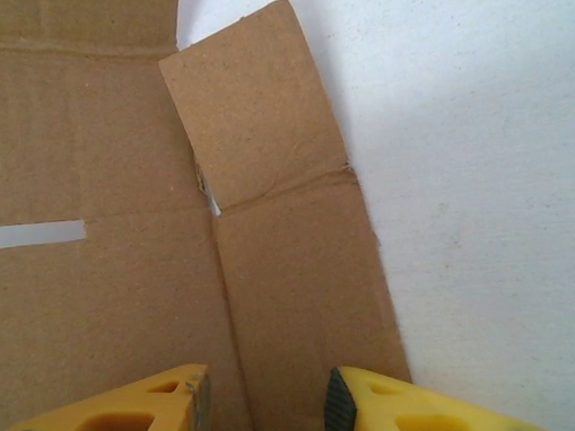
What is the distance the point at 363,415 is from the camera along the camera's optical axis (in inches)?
2.78

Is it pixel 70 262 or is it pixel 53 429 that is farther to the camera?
pixel 70 262

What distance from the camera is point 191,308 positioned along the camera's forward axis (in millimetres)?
111

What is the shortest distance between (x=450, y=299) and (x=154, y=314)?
6.9 centimetres

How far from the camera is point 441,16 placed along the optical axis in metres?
0.094

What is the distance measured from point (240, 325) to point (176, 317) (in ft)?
0.053

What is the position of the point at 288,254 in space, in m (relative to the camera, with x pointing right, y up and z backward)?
(0.000, -0.009, -0.105)

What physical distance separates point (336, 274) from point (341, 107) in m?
0.038

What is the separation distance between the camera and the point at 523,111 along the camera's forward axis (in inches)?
3.37

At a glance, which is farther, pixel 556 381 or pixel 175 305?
pixel 175 305

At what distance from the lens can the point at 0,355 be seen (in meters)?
0.092

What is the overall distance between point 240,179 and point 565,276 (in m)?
0.072

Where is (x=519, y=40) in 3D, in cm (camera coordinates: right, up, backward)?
(4.5, 3.4, -8.7)

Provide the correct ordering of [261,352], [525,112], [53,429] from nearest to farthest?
[53,429] → [525,112] → [261,352]

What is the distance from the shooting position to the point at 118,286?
10.7 cm

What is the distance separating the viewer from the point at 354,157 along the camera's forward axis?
100 millimetres

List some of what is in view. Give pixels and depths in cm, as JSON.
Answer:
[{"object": "flat cardboard", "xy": [280, 270], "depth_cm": 10.6}]

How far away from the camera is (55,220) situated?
0.346 feet
